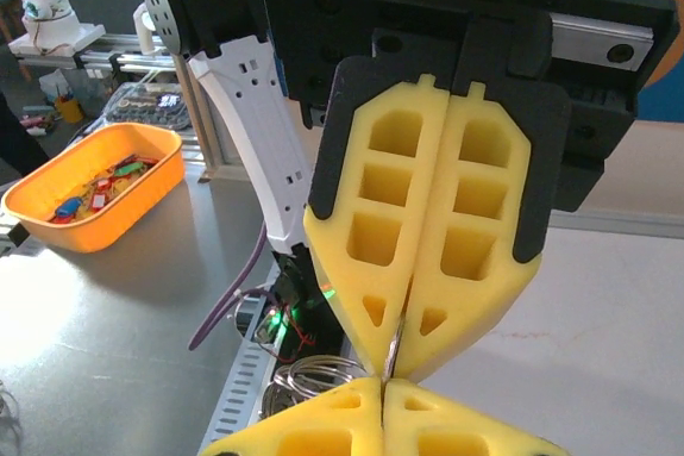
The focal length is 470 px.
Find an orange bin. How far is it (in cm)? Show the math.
Position in the image: (32, 199)
Edges: (32, 234), (179, 137)
Apparent size = √((179 - 32)² + (234 - 137)²) = 176 px
Actual size ≈ 24.4 cm
Distance = focal length × actual size / apparent size = 470 × 24.4 / 176 = 65.2 cm
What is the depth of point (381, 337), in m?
0.094
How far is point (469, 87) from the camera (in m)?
0.102
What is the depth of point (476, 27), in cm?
10.5
